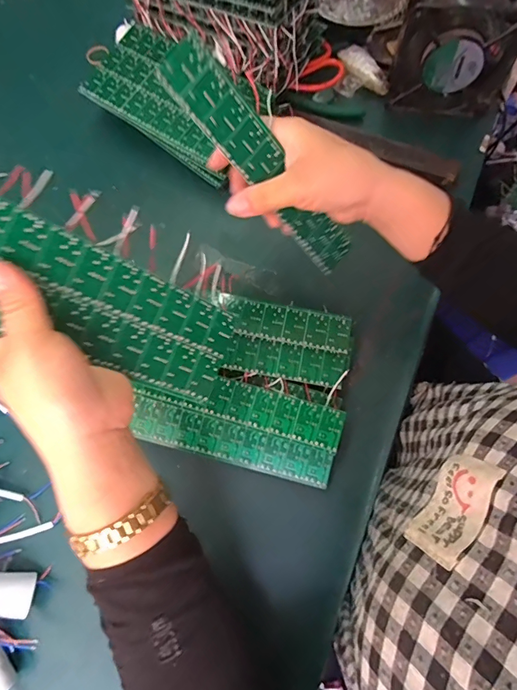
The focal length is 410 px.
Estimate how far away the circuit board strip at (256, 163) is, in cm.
31.9
